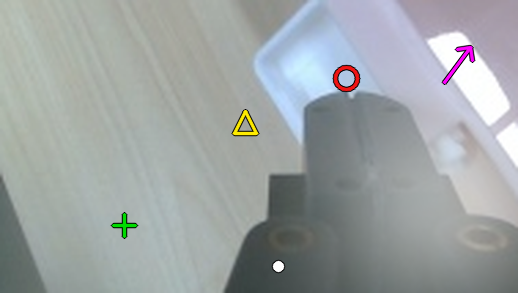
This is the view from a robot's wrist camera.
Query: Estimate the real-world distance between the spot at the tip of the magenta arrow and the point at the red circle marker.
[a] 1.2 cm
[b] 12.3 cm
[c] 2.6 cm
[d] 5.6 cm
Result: b
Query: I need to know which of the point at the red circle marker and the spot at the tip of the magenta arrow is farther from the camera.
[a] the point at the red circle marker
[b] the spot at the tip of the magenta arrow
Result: b
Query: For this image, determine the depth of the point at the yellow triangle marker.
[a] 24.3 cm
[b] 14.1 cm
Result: a
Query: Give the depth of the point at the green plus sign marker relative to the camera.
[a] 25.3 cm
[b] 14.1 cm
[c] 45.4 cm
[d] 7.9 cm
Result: a
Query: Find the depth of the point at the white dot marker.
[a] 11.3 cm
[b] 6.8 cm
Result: b
